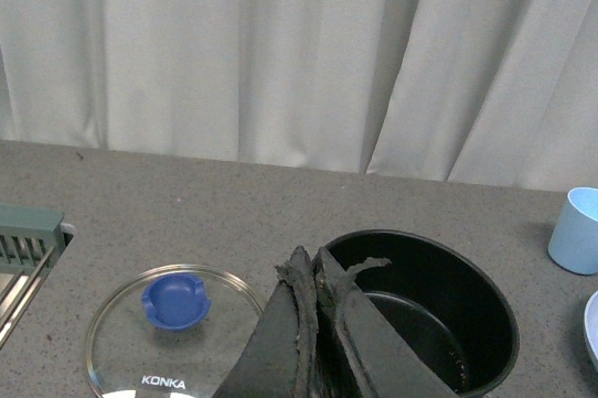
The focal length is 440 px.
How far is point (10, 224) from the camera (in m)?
0.533
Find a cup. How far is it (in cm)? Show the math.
Position in the image: (585, 238)
Endpoints: (583, 187), (583, 273)
Span in pixels = 273 - 187 = 86 px
Real span ≈ 10.3 cm
Depth = focal length · real span / span in pixels = 440 · 10.3 / 86 = 52.7 cm
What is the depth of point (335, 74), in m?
0.587
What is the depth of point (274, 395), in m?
0.060
